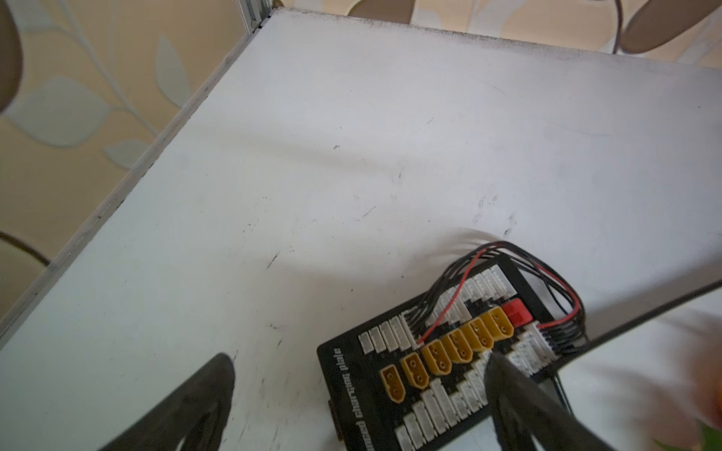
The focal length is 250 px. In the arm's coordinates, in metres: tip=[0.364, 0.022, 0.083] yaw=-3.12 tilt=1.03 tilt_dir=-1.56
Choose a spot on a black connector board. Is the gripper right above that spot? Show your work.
Black connector board: at (384, 410)
Where the gripper would land: (356, 378)
Offset right in the picture ≈ 0.015 m
Offset up in the picture ≈ -0.014 m
Picture right, in the arm's axes = (cos(yaw), sin(yaw)) = (cos(-3.12), sin(-3.12)) = (-1.000, -0.022)
Picture up, in the arm's axes = (-sin(yaw), cos(yaw)) = (0.022, -1.000)
Move = offset right · picture right + offset up · picture up = 0.015 · (-1.000, -0.022) + (-0.014) · (0.022, -1.000) = (-0.015, 0.014) m
Goal = tip + move = (0.364, 0.022) + (-0.015, 0.014) = (0.349, 0.036) m
Distance to move = √((-0.015)² + 0.014²) = 0.021 m
Lined up (within 0.02 m)? 0.021 ≥ 0.02, so no
